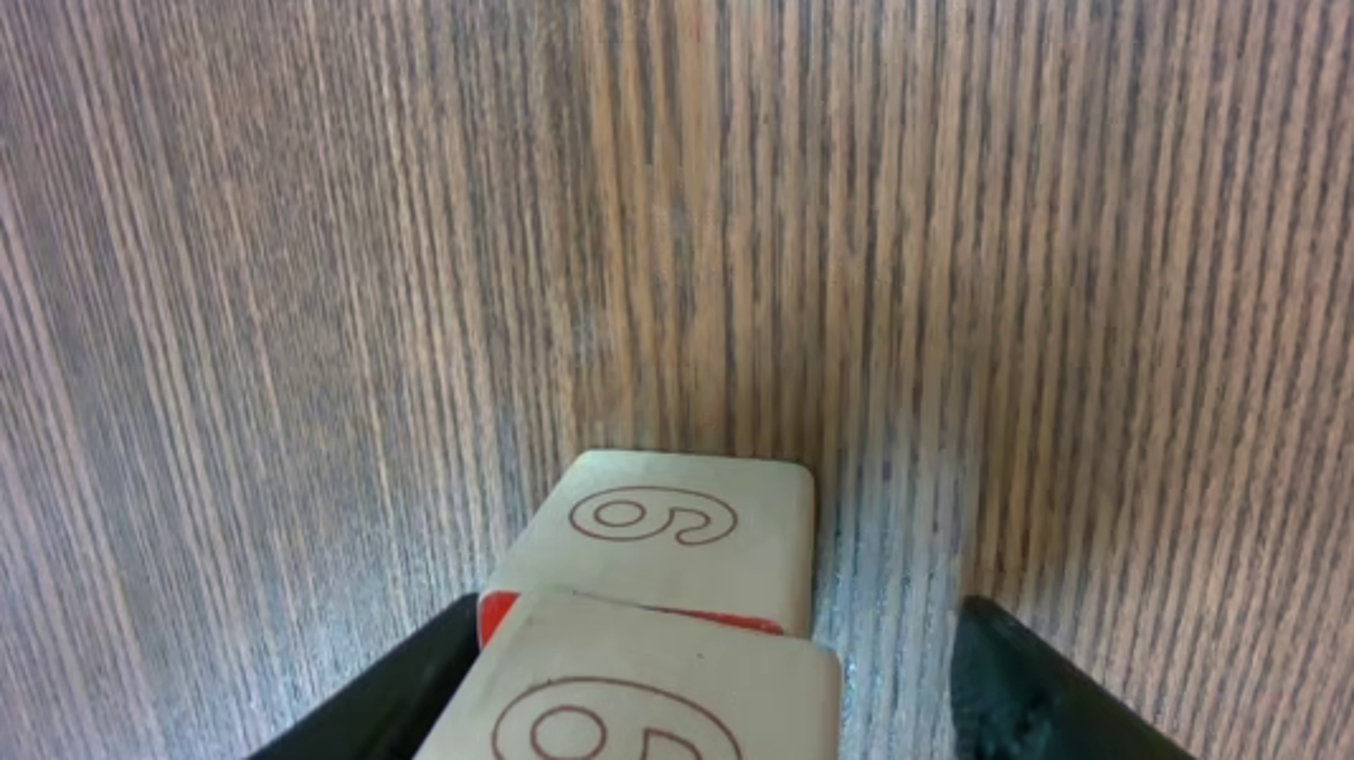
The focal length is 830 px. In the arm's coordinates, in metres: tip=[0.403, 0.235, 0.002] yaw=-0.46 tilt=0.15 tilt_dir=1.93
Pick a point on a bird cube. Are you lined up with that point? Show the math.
Bird cube: pixel (665, 530)
Spot straight below the gripper: (737, 575)
Error right in the image ≈ -0.005 m
Error up in the image ≈ 0.017 m
Image right, in the arm's axes = (cos(yaw), sin(yaw)) = (cos(-0.46), sin(-0.46)) = (0.896, -0.444)
Image up, in the arm's axes = (-sin(yaw), cos(yaw)) = (0.444, 0.896)
Move = error right × image right + error up × image up = -0.005 × (0.896, -0.444) + 0.017 × (0.444, 0.896) = (0.003, 0.017) m
Goal = tip + move = (0.403, 0.235) + (0.003, 0.017) = (0.406, 0.252) m
Length of the move = √(0.003² + 0.017²) = 0.017 m
Lined up (within 0.02 m)? 0.017 < 0.02, so yes
